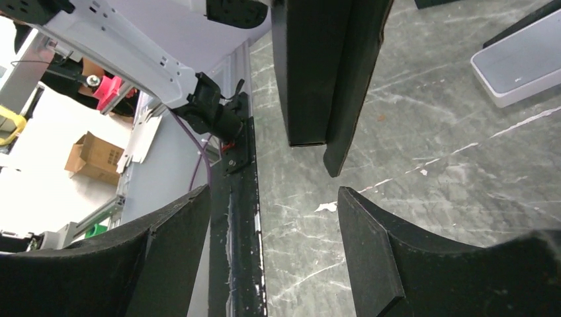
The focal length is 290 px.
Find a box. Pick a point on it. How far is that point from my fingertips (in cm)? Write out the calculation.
Where the fingertips would meet: pixel (274, 193), depth: about 14.9 cm
Box: pixel (94, 156), depth: about 249.6 cm
Forward = object depth - fingertip depth = 249.6 - 14.9 = 234.7 cm
Right of the fingertips: about -167.3 cm
Down from the fingertips: about -2.1 cm
Straight-line distance = sqrt(forward^2 + right^2 + down^2) = sqrt(234.7^2 + (-167.3)^2 + (-2.1)^2) = 288.2 cm
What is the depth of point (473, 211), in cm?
29.1
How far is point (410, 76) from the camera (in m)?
0.404
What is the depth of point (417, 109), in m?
0.376
